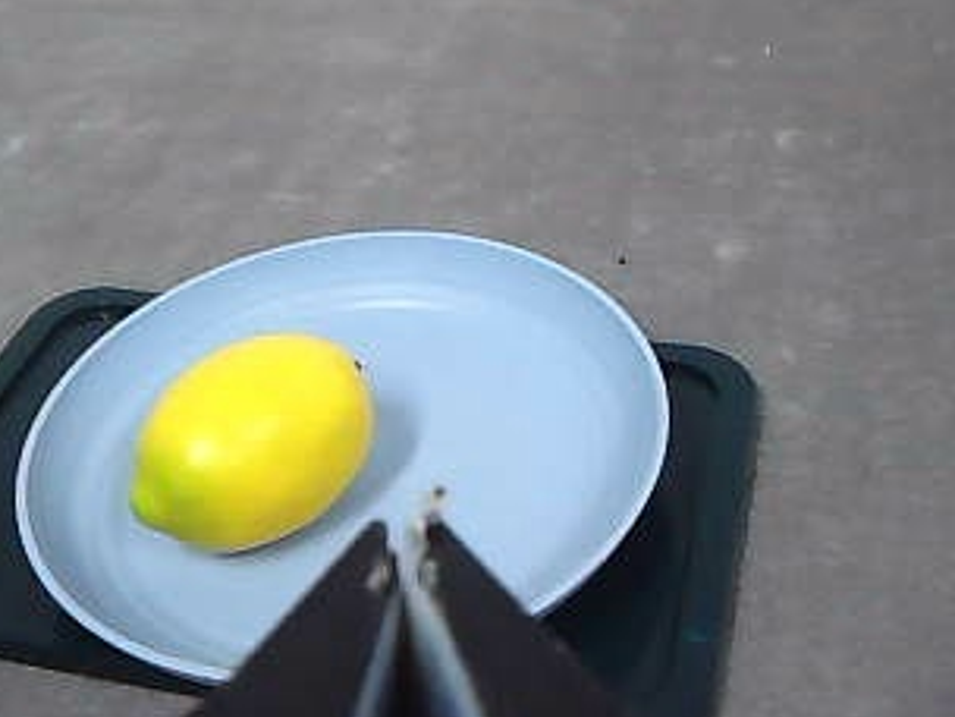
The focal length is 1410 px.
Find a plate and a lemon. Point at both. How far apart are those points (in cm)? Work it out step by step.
Plate: pixel (538, 400), depth ≈ 45.7 cm
Lemon: pixel (259, 438), depth ≈ 39.7 cm
Gap across the image ≈ 8.4 cm
Depth gap = 45.7 − 39.7 = 6.0 cm
Distance = √(gap across the image² + depth gap²) = √(8.4² + 6.0²) = 10.3 cm
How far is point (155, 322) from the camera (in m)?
0.49
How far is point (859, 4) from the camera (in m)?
0.69
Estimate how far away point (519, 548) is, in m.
0.41
